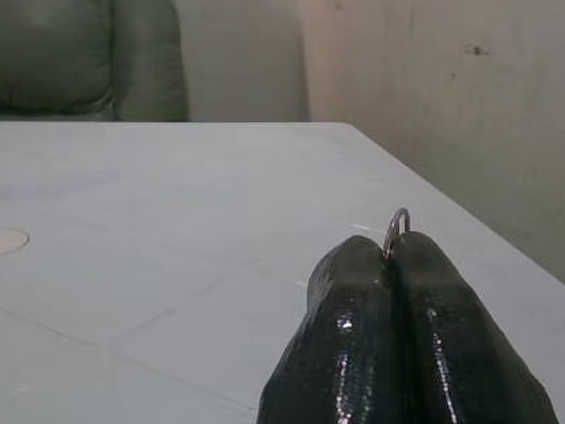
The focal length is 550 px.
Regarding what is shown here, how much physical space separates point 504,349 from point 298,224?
400mm

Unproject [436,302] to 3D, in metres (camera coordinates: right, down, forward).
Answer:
(0.020, 0.012, 0.070)

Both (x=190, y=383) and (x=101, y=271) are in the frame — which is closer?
(x=190, y=383)

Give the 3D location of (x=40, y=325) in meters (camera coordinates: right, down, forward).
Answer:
(-0.132, 0.062, 0.314)

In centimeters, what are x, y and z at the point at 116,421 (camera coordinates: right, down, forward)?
(-7.1, 8.9, 24.0)

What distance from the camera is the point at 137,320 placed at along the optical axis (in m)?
0.318

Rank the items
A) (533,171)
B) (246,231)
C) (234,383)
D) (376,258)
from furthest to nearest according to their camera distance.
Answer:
(533,171) > (246,231) > (234,383) > (376,258)

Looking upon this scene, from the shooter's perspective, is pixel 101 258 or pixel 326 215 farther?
pixel 326 215

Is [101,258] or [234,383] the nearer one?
[234,383]

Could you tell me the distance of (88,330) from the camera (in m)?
0.309

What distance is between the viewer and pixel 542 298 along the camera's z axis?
0.346 m

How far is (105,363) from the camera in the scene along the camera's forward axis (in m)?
0.279

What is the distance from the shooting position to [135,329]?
1.013ft

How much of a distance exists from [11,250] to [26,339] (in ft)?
0.421

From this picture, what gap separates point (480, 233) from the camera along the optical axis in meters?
0.449

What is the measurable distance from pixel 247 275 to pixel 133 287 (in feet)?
0.237

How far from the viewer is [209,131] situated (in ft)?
2.641

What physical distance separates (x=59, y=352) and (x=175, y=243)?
0.146 meters

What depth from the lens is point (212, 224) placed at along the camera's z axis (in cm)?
46.1

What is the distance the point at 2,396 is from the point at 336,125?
660mm

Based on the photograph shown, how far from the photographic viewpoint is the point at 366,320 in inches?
2.64

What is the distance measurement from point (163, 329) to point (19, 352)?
0.070 metres

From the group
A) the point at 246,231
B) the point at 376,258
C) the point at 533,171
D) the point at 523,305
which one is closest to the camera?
the point at 376,258
